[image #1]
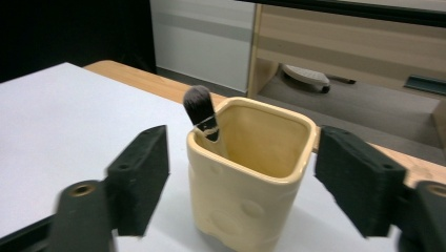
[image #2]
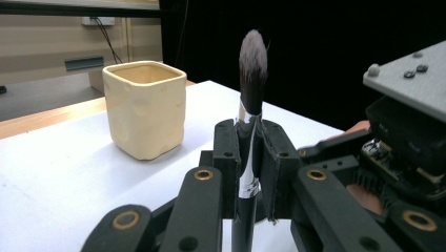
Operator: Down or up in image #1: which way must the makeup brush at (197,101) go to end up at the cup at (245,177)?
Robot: down
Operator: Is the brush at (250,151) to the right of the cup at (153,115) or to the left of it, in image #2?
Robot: right
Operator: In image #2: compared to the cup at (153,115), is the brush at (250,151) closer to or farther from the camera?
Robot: closer
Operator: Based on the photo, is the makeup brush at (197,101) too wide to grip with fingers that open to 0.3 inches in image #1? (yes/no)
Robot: yes
